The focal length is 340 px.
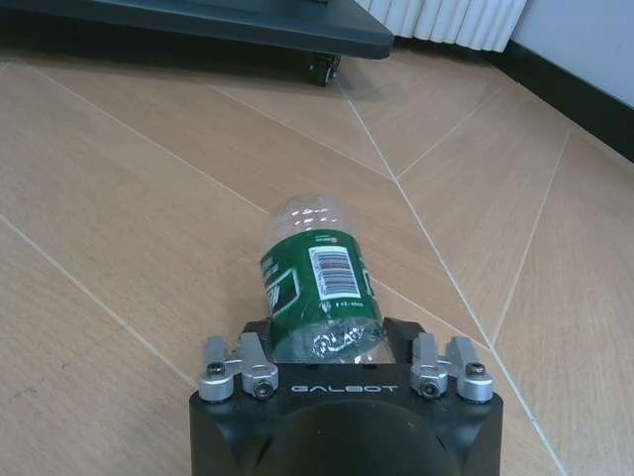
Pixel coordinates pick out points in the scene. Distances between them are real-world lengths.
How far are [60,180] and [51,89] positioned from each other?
14.1cm

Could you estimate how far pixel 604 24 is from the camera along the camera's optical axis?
1.806 feet

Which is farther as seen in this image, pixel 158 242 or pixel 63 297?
pixel 158 242

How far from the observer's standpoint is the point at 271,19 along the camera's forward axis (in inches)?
14.50

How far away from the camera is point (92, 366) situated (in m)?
0.160

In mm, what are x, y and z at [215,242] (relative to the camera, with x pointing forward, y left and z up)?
(231, 66, -4)

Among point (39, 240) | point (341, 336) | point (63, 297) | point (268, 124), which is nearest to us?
point (341, 336)

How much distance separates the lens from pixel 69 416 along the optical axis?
14.5cm

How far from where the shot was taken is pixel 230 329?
0.638ft

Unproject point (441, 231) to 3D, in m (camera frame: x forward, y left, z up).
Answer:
(0.305, -0.115, 0.004)

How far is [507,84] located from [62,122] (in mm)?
744

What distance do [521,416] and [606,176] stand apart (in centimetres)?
45.9

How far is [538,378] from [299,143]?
279 millimetres

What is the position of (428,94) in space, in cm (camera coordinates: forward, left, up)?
(54.4, -18.5, 22.8)

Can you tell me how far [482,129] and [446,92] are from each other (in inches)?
4.37

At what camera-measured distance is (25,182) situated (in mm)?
234

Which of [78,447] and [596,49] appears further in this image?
[596,49]

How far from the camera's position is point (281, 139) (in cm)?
34.3

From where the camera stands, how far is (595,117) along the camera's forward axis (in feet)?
1.826

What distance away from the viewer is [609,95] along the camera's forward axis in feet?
1.775

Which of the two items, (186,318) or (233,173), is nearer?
(186,318)

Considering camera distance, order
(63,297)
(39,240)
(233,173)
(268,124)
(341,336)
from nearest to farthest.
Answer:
(341,336)
(63,297)
(39,240)
(233,173)
(268,124)

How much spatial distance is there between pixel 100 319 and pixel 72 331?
0.013m
